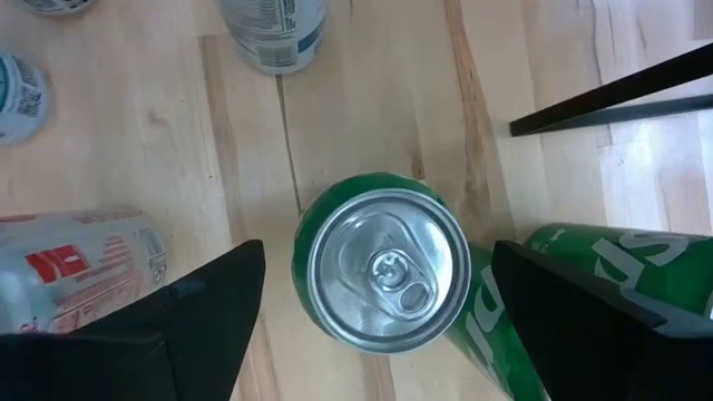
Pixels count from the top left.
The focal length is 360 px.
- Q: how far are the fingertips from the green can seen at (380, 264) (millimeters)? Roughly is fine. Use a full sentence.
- The distance separating the green can seen at (380, 264) from the fingertips is 7 mm.
